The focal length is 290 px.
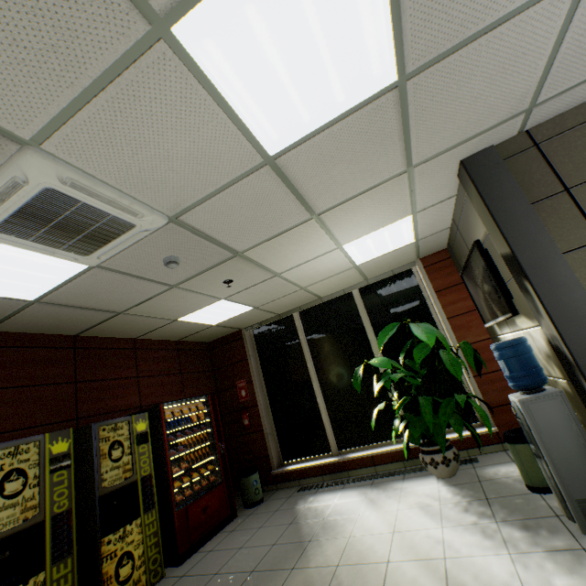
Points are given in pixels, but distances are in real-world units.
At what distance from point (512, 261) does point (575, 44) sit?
5.04ft

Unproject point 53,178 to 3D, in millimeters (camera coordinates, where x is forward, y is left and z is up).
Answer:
(1791, 1464, 702)

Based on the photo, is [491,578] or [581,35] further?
[491,578]

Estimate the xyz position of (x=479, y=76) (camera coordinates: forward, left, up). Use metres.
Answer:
(2.01, -1.28, 1.48)

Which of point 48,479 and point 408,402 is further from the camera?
point 408,402

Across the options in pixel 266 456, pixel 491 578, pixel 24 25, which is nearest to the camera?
pixel 24 25

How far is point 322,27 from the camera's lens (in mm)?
1472

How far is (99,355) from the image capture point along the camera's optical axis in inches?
181

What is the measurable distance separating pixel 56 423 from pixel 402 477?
16.2 feet

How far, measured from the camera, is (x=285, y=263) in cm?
400

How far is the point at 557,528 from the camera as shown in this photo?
2.49m

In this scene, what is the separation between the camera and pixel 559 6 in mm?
1705

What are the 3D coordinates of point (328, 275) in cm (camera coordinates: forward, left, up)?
(491, -59, 30)

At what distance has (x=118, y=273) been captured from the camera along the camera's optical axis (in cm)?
310

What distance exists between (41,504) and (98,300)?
2.08 metres

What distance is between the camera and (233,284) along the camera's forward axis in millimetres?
4199

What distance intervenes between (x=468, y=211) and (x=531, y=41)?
168cm

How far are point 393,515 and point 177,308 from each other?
394 cm

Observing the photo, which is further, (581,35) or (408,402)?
(408,402)

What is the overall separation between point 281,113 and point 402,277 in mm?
4487

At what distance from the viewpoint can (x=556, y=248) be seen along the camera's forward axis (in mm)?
2422

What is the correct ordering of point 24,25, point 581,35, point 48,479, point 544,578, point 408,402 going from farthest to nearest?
point 408,402, point 48,479, point 544,578, point 581,35, point 24,25

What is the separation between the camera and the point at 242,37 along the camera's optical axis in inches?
56.0
